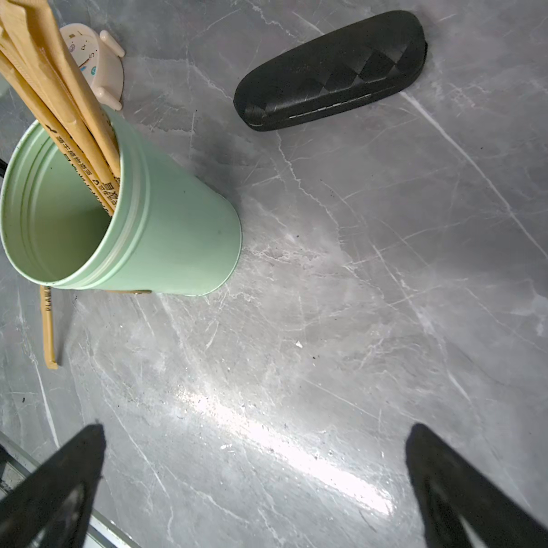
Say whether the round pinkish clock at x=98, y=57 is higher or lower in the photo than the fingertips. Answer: higher
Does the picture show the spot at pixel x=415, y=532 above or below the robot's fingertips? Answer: below
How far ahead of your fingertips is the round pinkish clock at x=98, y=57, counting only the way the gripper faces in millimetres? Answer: 363 mm
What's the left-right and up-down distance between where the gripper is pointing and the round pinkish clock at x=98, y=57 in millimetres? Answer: left 177 mm and up 133 mm
